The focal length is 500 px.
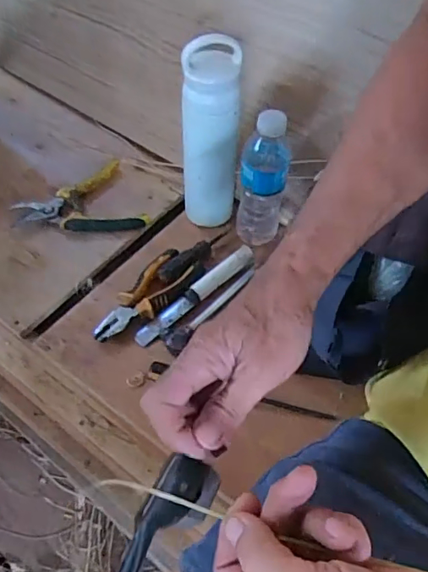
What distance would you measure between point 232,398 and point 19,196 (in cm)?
55.3

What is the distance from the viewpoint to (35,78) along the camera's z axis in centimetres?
85.7

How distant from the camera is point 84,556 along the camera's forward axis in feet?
2.291

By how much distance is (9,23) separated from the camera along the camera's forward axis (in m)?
0.853

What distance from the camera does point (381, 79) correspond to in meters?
0.359

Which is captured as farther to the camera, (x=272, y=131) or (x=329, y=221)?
(x=272, y=131)

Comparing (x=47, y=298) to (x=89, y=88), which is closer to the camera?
(x=47, y=298)

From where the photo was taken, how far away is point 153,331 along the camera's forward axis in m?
0.583

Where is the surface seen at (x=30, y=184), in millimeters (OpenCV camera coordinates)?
(-274, -151, 745)

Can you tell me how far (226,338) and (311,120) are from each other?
38.9cm

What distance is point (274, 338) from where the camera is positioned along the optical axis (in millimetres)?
311

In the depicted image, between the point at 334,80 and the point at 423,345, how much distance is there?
316 millimetres

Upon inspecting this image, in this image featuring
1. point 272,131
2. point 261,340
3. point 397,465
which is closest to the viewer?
point 261,340

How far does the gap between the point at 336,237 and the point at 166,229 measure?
0.380m

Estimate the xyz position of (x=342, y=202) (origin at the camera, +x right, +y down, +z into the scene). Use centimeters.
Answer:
(8.5, -5.5, 33.6)

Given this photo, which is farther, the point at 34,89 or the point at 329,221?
the point at 34,89

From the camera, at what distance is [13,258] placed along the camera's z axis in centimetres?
64.7

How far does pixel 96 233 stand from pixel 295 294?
0.426 meters

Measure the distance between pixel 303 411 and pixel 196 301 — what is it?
182 mm

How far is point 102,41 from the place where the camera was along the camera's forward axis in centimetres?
74.6

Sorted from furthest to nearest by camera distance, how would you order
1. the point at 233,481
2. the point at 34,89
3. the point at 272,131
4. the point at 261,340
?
the point at 34,89
the point at 272,131
the point at 233,481
the point at 261,340

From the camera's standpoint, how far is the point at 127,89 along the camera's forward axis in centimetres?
75.4

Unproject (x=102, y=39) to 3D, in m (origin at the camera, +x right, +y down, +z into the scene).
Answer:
(-0.163, -0.358, 0.745)
